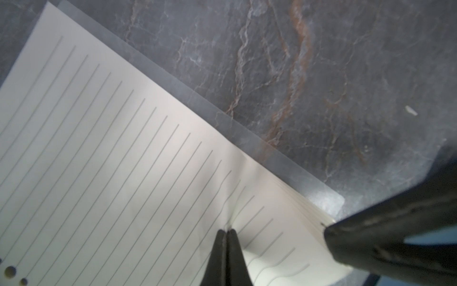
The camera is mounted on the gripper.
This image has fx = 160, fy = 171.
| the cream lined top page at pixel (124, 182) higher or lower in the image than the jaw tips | higher |
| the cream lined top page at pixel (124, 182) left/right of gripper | left |
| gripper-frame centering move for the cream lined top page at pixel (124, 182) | left by 2.5 in, up by 1.0 in |
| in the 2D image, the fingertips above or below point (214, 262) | above |
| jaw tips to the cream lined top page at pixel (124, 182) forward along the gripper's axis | 0.6 in |
